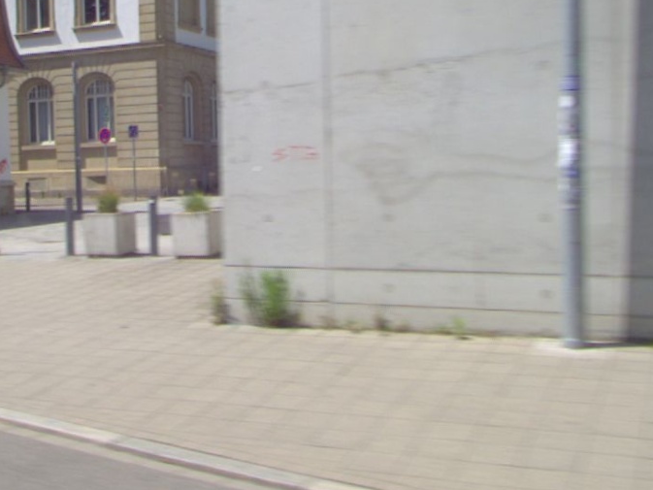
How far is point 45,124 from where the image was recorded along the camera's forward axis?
3999 cm

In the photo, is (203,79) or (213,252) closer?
(213,252)

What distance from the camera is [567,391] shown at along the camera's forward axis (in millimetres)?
6764

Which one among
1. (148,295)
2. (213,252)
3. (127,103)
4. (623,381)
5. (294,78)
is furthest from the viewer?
(127,103)

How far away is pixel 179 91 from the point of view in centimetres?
3829

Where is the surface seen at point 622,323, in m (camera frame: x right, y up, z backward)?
(2.29, -0.59, -8.05)

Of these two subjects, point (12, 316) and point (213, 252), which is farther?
point (213, 252)

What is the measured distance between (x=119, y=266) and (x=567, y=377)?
7.95 m

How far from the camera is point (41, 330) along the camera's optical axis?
30.4 feet

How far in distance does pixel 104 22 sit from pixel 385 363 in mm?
41484

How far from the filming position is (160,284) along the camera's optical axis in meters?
11.8

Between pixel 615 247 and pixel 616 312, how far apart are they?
1.63 feet

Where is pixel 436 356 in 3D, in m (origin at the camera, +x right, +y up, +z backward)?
(0.83, -0.84, -7.83)

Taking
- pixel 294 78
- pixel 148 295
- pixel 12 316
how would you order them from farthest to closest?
pixel 148 295
pixel 12 316
pixel 294 78

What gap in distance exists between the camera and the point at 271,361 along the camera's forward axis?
778cm

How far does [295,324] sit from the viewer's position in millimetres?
8947

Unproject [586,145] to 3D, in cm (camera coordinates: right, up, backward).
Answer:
(195, 75, -773)

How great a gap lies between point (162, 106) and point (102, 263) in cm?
2422

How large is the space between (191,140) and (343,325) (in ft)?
107

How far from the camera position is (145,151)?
37582mm

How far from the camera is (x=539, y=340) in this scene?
8.27 m

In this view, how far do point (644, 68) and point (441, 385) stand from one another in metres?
2.92
